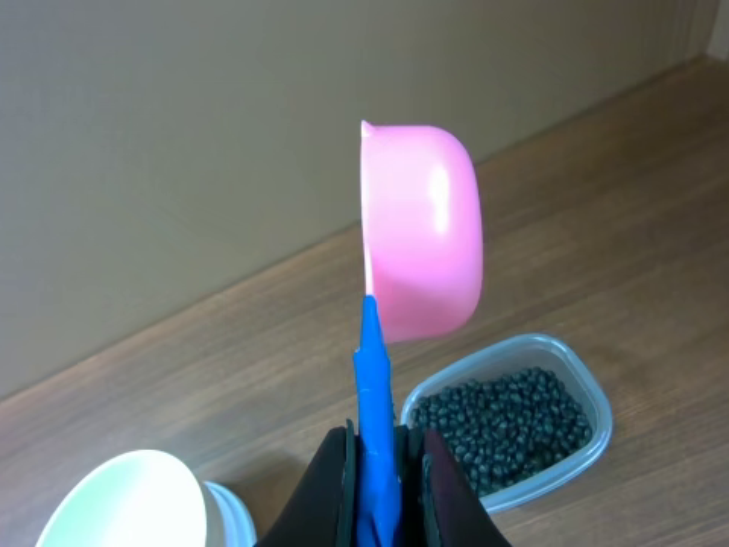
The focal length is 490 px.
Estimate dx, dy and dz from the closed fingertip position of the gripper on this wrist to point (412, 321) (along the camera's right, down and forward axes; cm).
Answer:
(0.9, -2.1, 4.6)

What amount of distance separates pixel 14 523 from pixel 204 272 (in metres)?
0.354

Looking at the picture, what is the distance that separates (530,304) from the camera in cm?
51.8

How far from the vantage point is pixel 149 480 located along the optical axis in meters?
0.459

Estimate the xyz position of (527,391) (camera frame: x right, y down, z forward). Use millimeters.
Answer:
(146, 105, 431)

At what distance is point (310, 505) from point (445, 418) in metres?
0.366

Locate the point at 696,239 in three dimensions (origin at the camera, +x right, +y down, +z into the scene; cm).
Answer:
(34.8, -3.6, 49.5)

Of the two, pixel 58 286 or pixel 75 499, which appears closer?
pixel 75 499

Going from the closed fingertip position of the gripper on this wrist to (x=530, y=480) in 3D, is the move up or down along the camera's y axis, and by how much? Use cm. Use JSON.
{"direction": "down", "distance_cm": 11.7}

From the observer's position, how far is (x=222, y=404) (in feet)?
1.894

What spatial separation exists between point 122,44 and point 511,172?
0.456 metres

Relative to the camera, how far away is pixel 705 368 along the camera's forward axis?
0.423m

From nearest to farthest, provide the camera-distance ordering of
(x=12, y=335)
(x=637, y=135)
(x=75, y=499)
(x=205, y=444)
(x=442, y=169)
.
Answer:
(x=442, y=169)
(x=75, y=499)
(x=205, y=444)
(x=637, y=135)
(x=12, y=335)

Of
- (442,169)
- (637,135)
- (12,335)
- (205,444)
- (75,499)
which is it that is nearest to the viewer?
(442,169)

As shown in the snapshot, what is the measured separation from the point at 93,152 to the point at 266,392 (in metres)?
0.310

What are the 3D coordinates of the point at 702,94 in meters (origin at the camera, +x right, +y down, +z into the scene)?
(0.433, -0.229, 0.603)

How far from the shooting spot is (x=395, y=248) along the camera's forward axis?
133 mm

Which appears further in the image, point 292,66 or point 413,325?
point 292,66

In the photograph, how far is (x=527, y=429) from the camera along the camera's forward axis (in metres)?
0.408

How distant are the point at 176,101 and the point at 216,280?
0.844 feet

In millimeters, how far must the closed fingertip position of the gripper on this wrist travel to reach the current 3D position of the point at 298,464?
444

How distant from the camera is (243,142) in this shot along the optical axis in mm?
546

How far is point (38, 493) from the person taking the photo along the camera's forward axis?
593 millimetres

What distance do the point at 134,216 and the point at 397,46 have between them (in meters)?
0.349

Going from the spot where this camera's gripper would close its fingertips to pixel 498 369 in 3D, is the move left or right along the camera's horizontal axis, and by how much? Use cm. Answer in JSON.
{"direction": "right", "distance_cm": 11.7}

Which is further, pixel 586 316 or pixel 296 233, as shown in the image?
pixel 296 233

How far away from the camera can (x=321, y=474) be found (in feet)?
0.239
